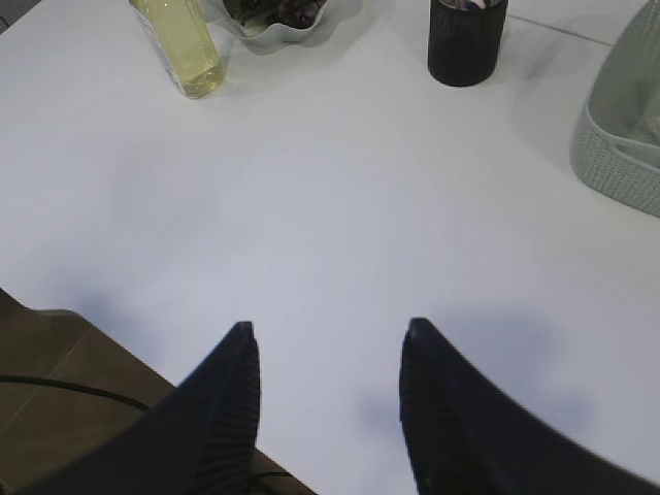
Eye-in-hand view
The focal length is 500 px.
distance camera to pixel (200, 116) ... 62.3 cm
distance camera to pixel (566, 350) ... 43.0 cm
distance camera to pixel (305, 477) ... 40.9 cm
